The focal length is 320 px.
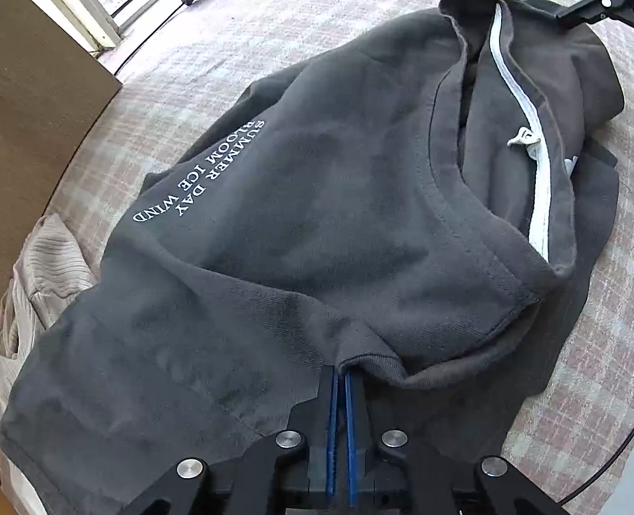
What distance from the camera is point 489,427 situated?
0.128 m

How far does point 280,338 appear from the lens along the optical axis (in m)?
0.122

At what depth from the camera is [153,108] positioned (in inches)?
8.78

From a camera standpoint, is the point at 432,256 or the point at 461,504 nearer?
the point at 461,504

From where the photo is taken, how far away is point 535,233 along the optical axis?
11.6 centimetres

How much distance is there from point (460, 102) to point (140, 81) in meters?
0.279

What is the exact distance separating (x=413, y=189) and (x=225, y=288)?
89 mm

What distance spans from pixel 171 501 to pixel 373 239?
0.111 meters

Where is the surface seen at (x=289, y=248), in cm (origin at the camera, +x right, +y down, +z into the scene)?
(-1.1, -0.4, 13.1)

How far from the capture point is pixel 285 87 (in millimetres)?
174

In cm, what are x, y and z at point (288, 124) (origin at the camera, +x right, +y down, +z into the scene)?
(-1.4, -6.4, 14.4)

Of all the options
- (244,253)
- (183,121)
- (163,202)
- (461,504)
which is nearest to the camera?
(461,504)

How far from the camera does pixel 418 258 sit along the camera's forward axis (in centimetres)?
11.9

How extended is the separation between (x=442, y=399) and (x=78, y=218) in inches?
11.23

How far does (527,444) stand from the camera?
12.4cm

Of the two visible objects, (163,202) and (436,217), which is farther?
(163,202)

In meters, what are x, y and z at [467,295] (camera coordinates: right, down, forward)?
(0.056, 0.013, 0.108)

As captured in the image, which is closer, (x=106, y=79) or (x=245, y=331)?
(x=245, y=331)

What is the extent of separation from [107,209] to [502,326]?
0.259 meters

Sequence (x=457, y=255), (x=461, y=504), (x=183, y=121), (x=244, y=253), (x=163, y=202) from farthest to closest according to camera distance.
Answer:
(x=183, y=121)
(x=163, y=202)
(x=244, y=253)
(x=457, y=255)
(x=461, y=504)

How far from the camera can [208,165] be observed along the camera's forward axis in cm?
15.8

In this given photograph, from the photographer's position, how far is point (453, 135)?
135 millimetres

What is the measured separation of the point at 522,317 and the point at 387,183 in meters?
0.082
